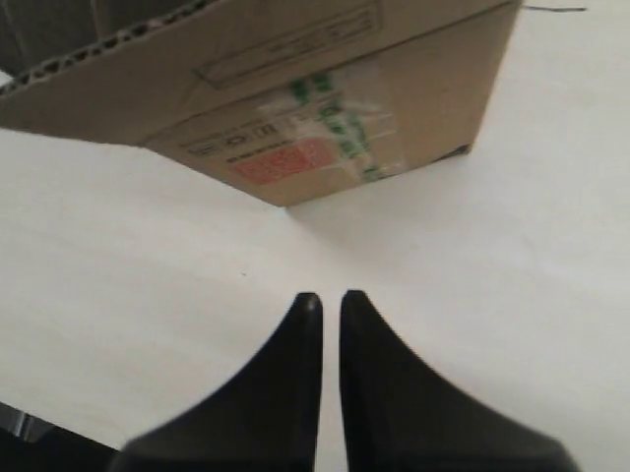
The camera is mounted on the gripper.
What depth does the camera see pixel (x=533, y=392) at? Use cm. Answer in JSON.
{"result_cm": 29.6}
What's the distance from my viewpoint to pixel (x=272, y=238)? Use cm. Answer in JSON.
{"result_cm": 33.9}
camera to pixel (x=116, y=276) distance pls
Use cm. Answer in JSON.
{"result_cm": 35.6}
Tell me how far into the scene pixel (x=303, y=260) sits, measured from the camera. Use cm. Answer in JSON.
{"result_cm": 33.3}
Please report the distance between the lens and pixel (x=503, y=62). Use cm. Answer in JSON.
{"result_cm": 32.4}
